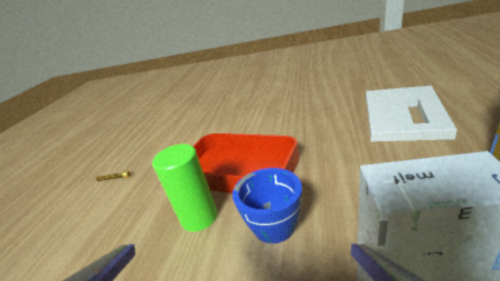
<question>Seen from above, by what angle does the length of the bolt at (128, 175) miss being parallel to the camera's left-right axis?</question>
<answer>roughly 1 deg</answer>
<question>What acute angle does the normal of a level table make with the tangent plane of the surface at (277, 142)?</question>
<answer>roughly 1 deg</answer>
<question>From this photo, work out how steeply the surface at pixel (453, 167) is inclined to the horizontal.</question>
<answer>roughly 0 deg</answer>
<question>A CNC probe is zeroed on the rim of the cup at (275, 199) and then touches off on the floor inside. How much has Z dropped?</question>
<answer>roughly 36 millimetres</answer>
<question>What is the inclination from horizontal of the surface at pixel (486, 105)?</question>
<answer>roughly 0 deg</answer>
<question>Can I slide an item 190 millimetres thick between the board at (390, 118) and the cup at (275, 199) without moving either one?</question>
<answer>no</answer>
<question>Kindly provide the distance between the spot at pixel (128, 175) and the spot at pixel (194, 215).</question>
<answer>roughly 143 millimetres</answer>
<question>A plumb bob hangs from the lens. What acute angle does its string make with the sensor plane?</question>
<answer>roughly 29 deg</answer>
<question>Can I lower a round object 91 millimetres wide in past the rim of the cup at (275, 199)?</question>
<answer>no</answer>
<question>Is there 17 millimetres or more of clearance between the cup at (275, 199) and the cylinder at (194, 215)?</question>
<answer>yes</answer>
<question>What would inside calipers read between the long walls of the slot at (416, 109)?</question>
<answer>roughly 14 millimetres</answer>
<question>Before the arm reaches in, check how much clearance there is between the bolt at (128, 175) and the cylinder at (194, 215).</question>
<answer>roughly 111 millimetres</answer>
